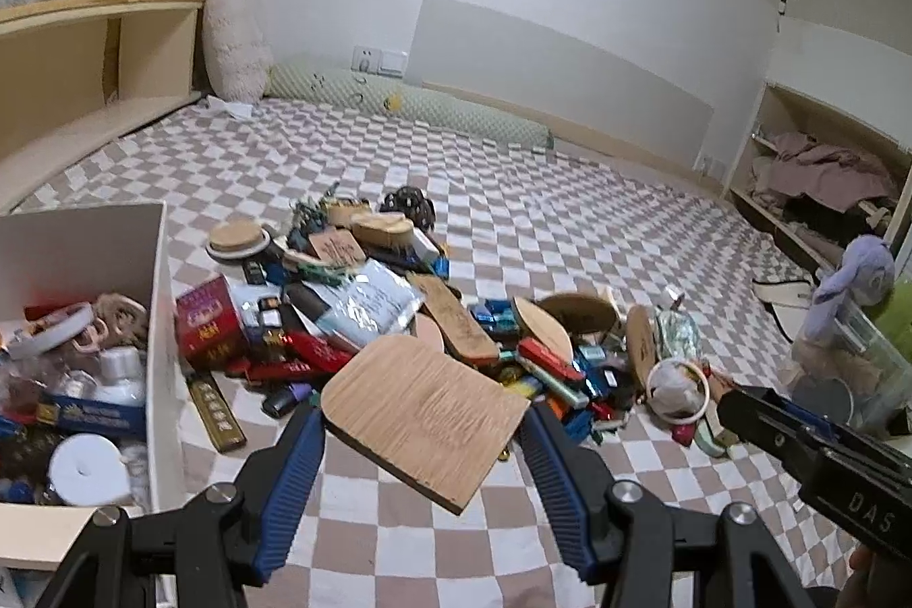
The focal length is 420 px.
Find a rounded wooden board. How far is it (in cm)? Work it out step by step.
Location: (533, 320)
Edge pixels: (512, 303), (573, 350)
Apparent size = √((573 − 512)² + (350 − 303)²) = 77 px
Actual size ≈ 7.7 cm
Depth = focal length × actual size / apparent size = 420 × 7.7 / 77 = 42.0 cm
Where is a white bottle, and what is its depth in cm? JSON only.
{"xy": [121, 384], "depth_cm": 22.0}
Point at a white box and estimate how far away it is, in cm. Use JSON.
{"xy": [77, 265], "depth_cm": 27.4}
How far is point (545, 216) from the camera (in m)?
0.766
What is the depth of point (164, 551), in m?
0.058
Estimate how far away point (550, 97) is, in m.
1.208
